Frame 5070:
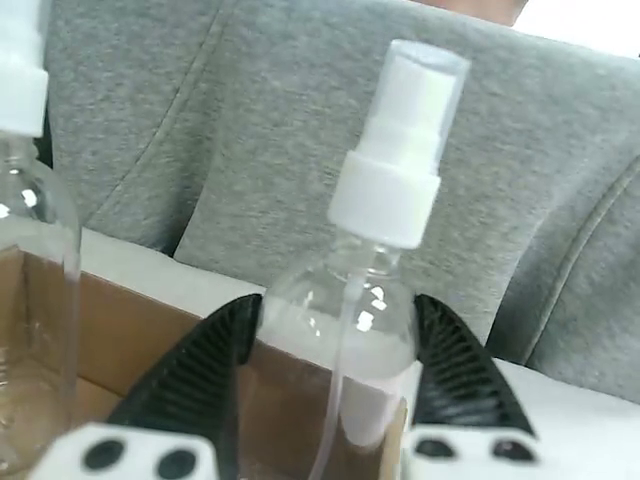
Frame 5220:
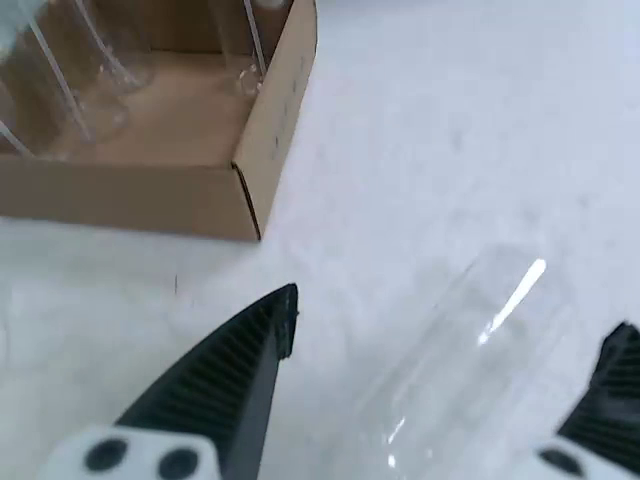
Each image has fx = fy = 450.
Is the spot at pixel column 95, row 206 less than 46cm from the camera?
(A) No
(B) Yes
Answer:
(B)
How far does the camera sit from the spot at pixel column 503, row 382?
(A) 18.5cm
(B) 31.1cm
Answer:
(A)
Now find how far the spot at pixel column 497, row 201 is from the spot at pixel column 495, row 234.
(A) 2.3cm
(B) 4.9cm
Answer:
(A)
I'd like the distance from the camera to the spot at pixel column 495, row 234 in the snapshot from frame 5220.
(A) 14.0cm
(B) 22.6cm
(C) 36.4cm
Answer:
(B)
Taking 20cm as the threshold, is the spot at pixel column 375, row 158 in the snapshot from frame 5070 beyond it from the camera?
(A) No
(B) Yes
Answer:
(A)
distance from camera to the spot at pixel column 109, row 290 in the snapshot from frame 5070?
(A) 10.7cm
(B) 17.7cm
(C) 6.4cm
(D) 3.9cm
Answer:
(B)
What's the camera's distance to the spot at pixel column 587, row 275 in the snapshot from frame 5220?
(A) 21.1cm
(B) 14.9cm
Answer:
(A)
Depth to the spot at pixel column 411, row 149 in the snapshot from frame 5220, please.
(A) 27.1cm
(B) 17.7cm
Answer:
(A)
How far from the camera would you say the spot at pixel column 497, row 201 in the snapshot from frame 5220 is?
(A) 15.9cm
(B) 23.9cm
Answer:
(B)
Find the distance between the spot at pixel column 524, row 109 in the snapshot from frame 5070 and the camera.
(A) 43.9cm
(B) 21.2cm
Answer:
(B)
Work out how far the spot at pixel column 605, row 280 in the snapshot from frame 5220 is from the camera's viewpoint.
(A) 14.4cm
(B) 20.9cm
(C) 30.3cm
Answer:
(B)
